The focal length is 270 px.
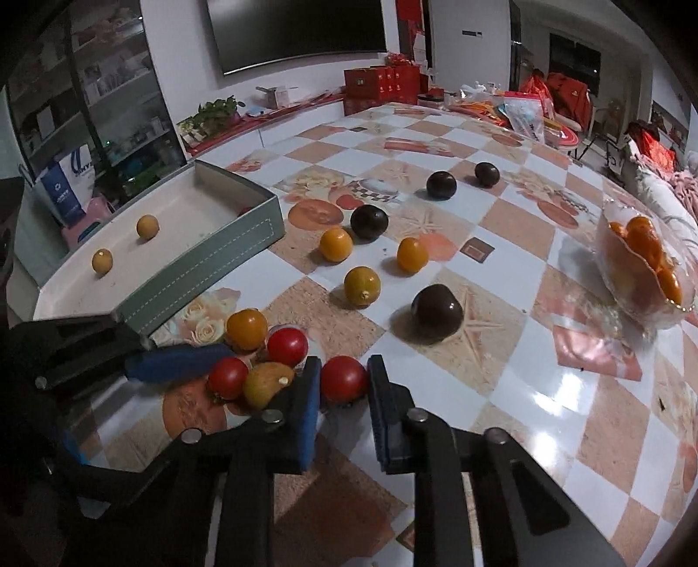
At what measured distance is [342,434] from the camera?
0.110m

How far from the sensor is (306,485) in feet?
0.316

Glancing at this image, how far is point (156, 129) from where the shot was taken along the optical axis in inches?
42.16

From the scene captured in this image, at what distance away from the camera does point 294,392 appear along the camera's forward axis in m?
0.092

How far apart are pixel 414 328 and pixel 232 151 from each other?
1.879m

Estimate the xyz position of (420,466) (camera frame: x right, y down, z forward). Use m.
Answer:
(0.022, 0.048, 0.063)

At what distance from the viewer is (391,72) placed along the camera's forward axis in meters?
1.586

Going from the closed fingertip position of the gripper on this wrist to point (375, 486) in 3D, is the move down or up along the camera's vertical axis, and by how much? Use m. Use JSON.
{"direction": "down", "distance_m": 0.044}

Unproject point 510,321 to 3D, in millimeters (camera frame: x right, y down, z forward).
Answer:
(99, 13, 135)

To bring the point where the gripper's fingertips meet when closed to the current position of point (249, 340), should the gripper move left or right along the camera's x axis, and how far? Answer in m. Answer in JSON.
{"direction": "left", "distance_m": 0.049}

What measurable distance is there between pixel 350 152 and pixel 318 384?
0.293 metres

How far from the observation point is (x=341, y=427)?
11.3 centimetres

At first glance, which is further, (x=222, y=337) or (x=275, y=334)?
(x=222, y=337)

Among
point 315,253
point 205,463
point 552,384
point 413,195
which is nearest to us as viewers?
point 205,463

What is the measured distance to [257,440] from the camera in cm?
6.6

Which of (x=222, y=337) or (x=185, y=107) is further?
(x=185, y=107)

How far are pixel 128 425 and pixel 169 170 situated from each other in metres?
1.771

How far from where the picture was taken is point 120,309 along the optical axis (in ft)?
0.409

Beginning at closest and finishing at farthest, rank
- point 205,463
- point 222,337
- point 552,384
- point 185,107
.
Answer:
point 205,463, point 552,384, point 222,337, point 185,107

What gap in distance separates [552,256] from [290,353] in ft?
0.669

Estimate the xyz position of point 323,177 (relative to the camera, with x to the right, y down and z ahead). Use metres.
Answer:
(-0.020, -0.127, 0.260)

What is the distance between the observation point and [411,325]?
0.142m

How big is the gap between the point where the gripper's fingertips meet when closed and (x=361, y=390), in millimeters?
20

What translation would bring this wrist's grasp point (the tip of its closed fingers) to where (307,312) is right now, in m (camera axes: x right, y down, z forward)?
(-0.022, -0.029, 0.025)

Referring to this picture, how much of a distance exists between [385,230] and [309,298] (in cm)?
8.0

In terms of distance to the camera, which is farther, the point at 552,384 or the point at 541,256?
the point at 541,256

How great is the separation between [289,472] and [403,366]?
0.263 ft
